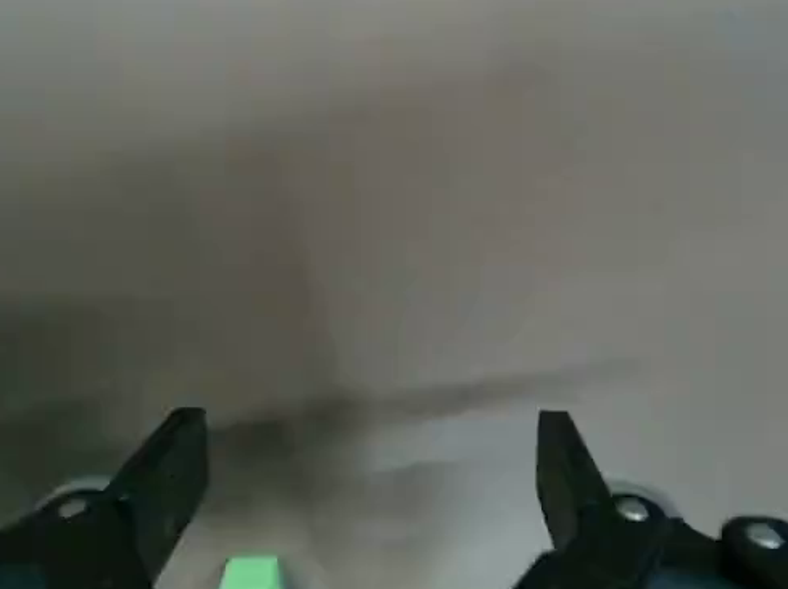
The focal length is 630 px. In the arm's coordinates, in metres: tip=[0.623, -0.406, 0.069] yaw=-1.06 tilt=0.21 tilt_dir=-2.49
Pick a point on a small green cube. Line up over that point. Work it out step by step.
Small green cube: pixel (250, 576)
Where the gripper would land: (382, 304)
Error right in the picture: about -0.052 m
Error up in the picture: about -0.107 m
Picture right, in the arm's axes = (cos(yaw), sin(yaw)) = (cos(-1.06), sin(-1.06)) = (0.489, -0.872)
Picture up, in the arm's axes = (-sin(yaw), cos(yaw)) = (0.872, 0.489)
Move = error right * picture right + error up * picture up = -0.052 * (0.489, -0.872) + (-0.107) * (0.872, 0.489) = (-0.119, -0.007) m
Target = tip + move = (0.623, -0.406) + (-0.119, -0.007) = (0.504, -0.413) m
Distance to move = sqrt((-0.119)^2 + (-0.007)^2) = 0.119 m
Lined up already (within 0.02 m)? 0.119 >= 0.02, so no
